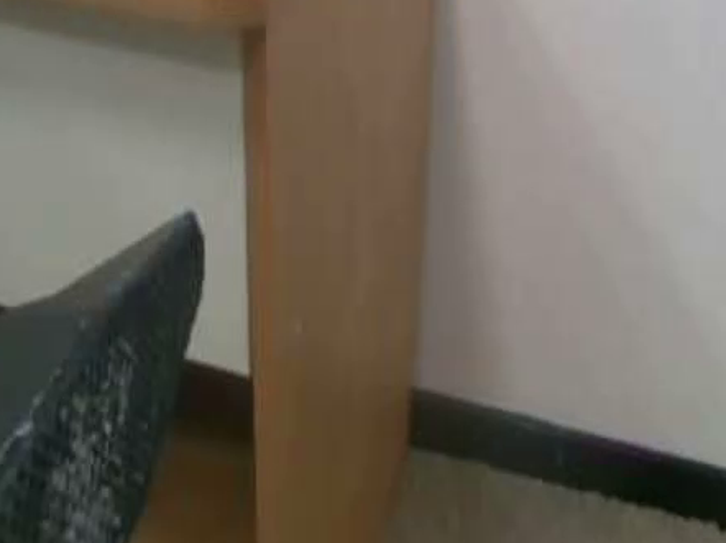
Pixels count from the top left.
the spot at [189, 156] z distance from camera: 41.0 cm
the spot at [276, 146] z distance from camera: 40.8 cm
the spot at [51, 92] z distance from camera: 42.1 cm
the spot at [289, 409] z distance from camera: 48.8 cm
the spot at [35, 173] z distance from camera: 44.7 cm
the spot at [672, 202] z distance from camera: 65.0 cm
